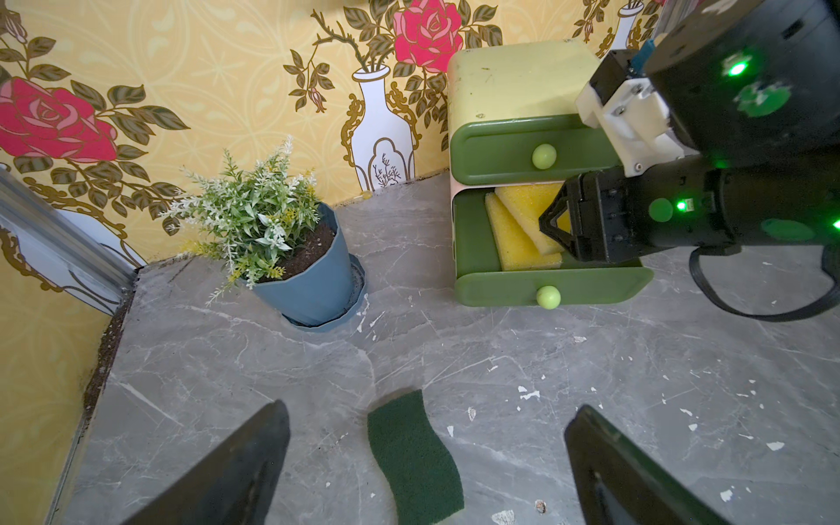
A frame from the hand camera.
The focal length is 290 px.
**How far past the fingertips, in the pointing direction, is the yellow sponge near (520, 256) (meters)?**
0.22 m ahead.

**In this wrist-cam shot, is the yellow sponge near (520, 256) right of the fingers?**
Yep.

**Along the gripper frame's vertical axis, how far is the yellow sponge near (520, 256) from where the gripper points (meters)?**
The gripper should go 0.06 m down.

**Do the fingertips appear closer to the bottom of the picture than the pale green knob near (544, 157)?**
Yep.

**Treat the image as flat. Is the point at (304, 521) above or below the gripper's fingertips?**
The point at (304, 521) appears below the gripper's fingertips in the image.

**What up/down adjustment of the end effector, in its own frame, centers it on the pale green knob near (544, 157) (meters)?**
Shift 0.04 m up.

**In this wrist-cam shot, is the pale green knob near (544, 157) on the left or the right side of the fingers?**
Right, as far as I can tell.

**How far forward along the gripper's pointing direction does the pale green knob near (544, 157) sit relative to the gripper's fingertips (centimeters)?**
The pale green knob near (544, 157): 23 cm.

